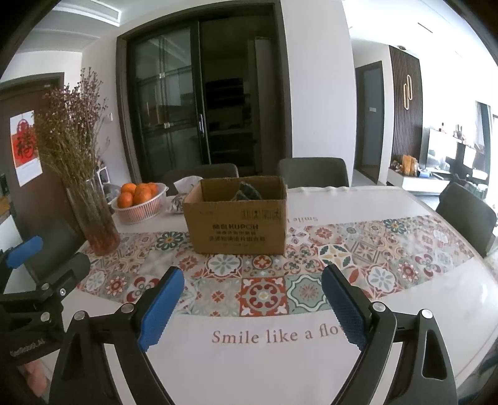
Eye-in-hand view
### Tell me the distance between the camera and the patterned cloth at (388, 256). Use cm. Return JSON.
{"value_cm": 40.4}

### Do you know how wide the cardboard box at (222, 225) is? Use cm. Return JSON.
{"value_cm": 23.1}

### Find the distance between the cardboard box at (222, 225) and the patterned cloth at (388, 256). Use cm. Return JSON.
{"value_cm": 43.5}

